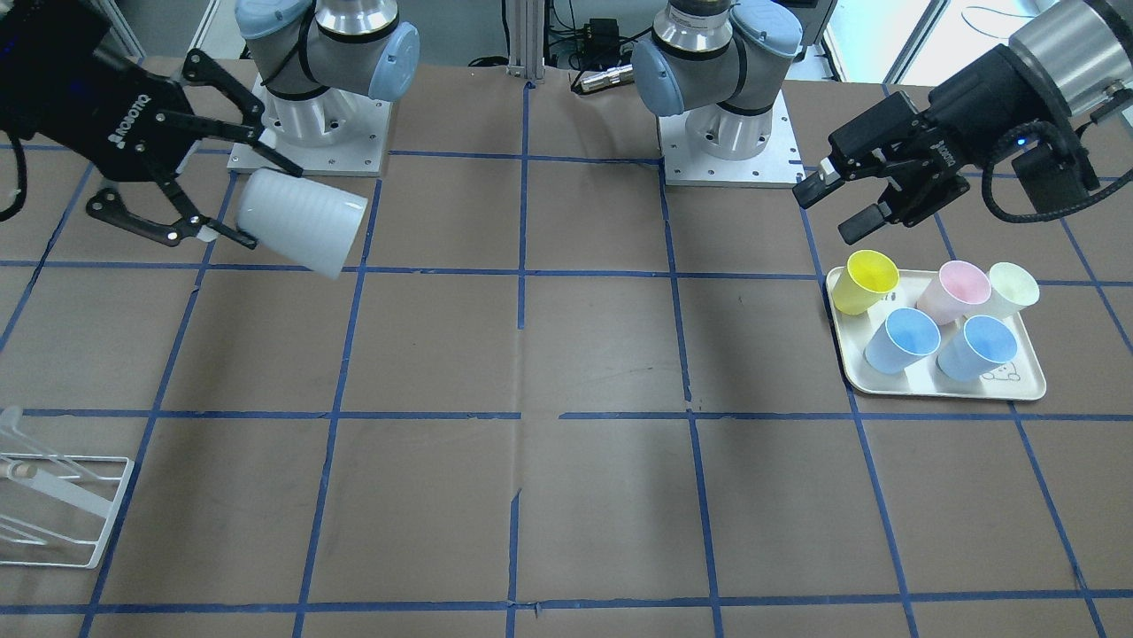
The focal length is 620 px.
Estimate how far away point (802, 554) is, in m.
0.78
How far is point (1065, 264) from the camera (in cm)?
102.6
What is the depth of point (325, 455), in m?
0.81
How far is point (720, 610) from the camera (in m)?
0.74
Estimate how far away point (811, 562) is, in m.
0.77
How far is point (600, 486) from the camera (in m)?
0.81
